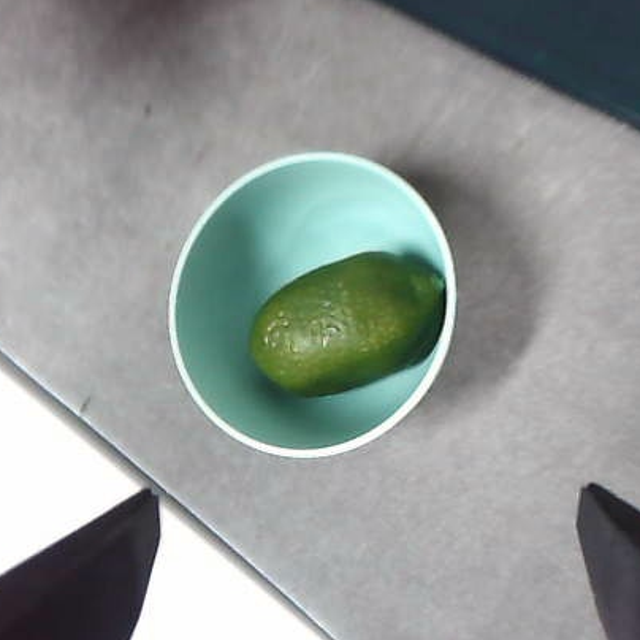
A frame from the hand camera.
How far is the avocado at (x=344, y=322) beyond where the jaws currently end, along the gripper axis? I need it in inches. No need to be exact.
Around 6 in
